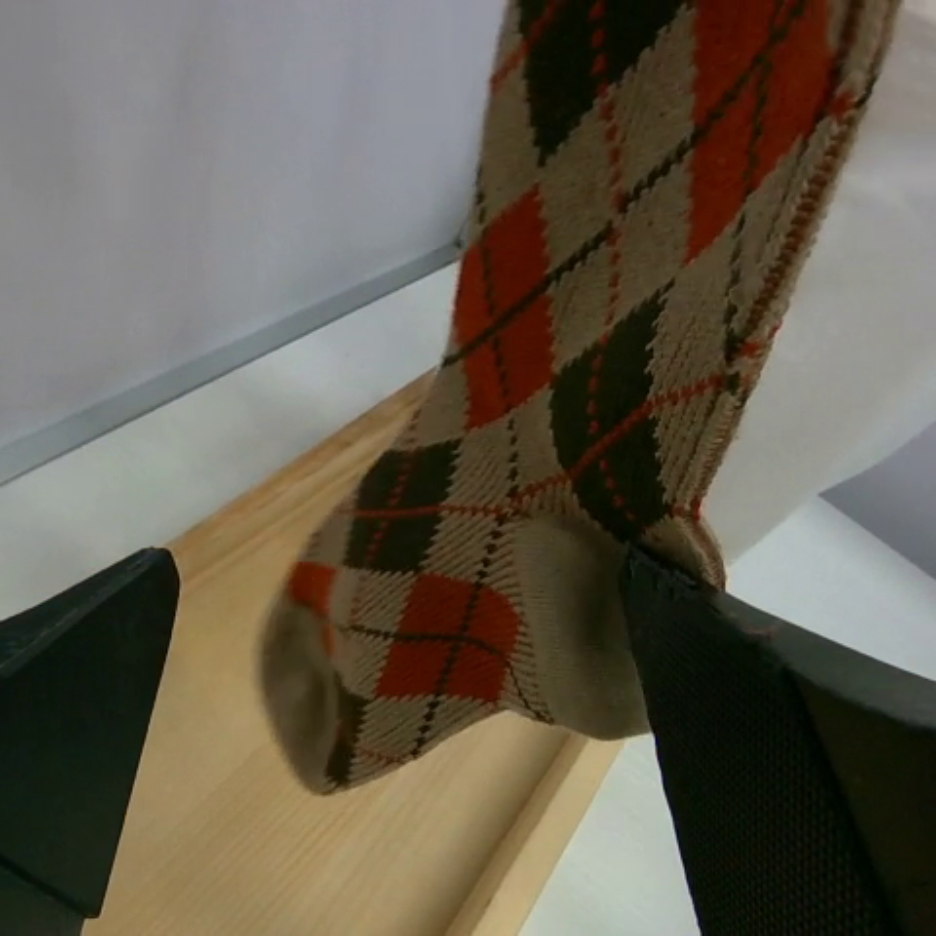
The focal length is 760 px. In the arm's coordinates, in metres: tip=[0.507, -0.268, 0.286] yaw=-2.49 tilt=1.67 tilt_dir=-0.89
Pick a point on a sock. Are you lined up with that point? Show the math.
Sock: pixel (667, 137)
Where the gripper would land if lowered vertically: (226, 931)
Error right in the picture ≈ 0.018 m
Error up in the picture ≈ 0.019 m
Picture right, in the arm's axes = (cos(yaw), sin(yaw)) = (cos(-2.49), sin(-2.49)) = (-0.795, -0.606)
Picture up, in the arm's axes = (-sin(yaw), cos(yaw)) = (0.606, -0.795)
Move = error right * picture right + error up * picture up = 0.018 * (-0.795, -0.606) + 0.019 * (0.606, -0.795) = (-0.003, -0.026) m
New position = tip + move = (0.507, -0.268) + (-0.003, -0.026) = (0.504, -0.294) m
Distance to move = sqrt((-0.003)^2 + (-0.026)^2) = 0.026 m
Lined up (within 0.02 m)? 0.026 >= 0.02, so no
